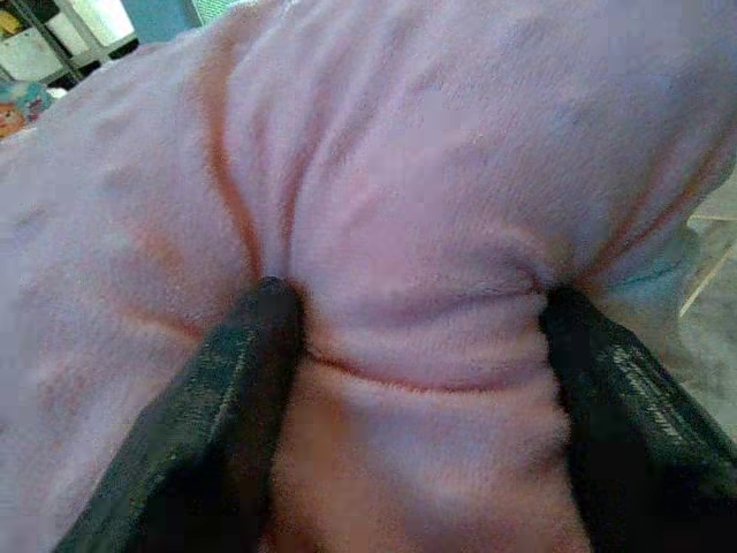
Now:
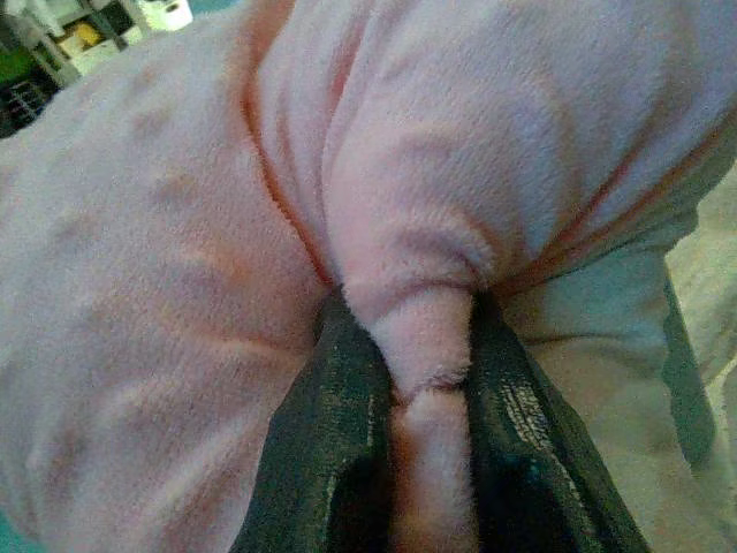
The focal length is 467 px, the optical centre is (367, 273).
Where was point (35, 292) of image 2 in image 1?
out of view
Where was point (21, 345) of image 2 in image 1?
out of view
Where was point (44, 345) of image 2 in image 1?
out of view
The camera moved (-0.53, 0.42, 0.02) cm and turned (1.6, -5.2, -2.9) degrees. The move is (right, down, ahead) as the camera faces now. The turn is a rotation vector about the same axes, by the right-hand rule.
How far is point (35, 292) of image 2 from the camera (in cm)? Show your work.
Match in image 1: out of view, so can't triangulate
Estimated depth ≈ 9.0 cm
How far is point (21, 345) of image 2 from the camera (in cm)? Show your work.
Match in image 1: out of view, so can't triangulate
Estimated depth ≈ 8.8 cm
